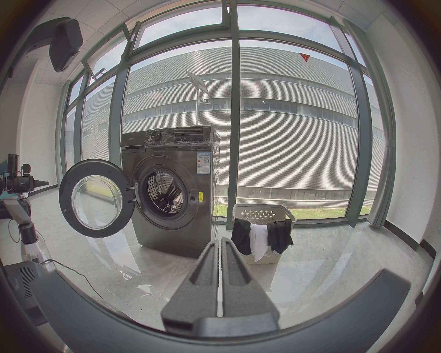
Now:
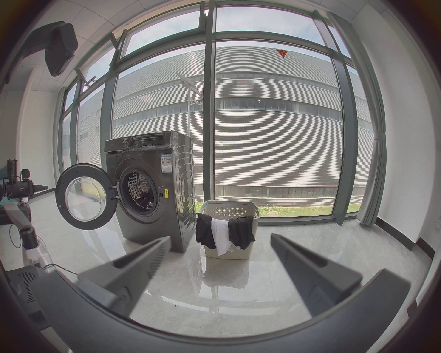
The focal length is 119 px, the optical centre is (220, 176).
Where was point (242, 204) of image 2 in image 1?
[271, 207]
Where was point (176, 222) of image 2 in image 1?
[208, 227]
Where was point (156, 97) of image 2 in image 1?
[175, 91]
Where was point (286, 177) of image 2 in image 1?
[308, 180]
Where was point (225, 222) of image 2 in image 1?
[264, 226]
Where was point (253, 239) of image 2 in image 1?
[291, 243]
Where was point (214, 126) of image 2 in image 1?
[240, 126]
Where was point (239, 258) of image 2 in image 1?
[270, 262]
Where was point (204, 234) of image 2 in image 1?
[243, 240]
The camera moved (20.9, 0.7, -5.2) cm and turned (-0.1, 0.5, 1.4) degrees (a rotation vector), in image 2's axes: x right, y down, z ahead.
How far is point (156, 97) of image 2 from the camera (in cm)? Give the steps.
Same point in image 1: (175, 91)
Lens distortion: too large to triangulate
Depth by eye ~ 109.0 cm
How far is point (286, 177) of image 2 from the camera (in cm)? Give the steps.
Same point in image 1: (308, 180)
Lens distortion: too large to triangulate
Depth by eye ~ 105.6 cm
